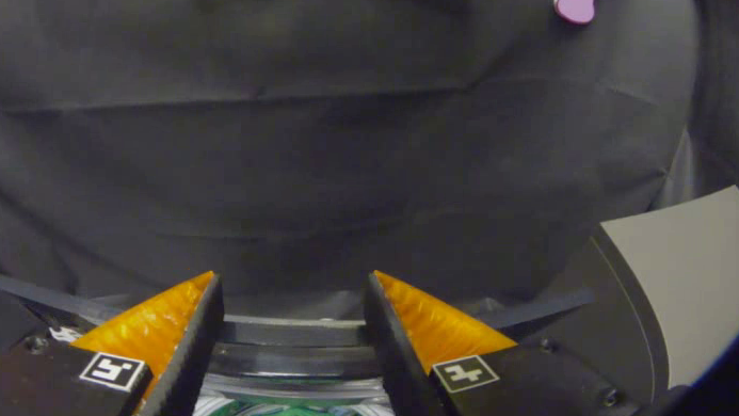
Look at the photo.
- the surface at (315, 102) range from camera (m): 0.431
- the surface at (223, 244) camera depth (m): 0.614
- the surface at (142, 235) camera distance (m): 0.564
